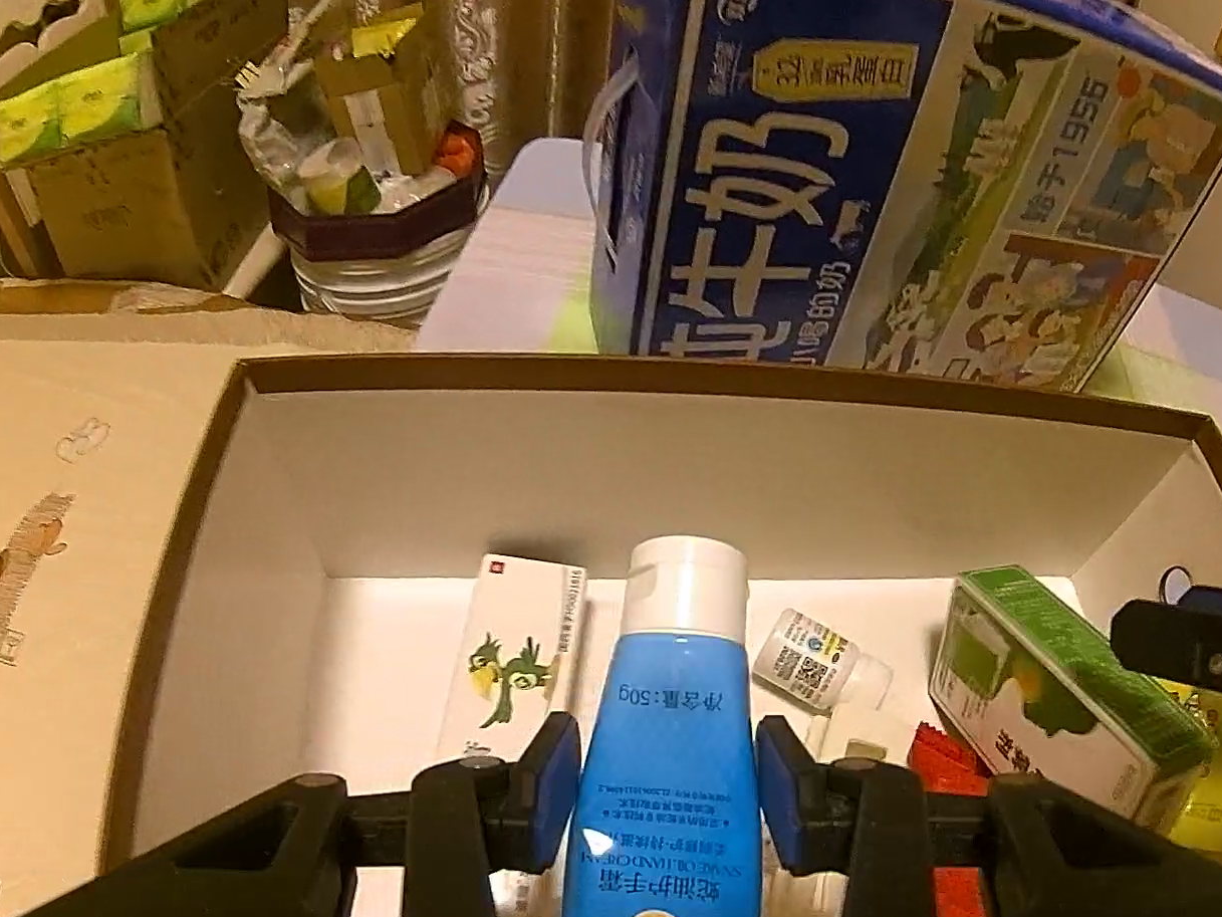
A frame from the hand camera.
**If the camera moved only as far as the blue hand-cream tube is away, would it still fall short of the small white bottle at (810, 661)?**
yes

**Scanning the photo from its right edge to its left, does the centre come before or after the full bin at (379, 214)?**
before

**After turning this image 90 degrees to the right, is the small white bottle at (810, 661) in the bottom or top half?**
bottom

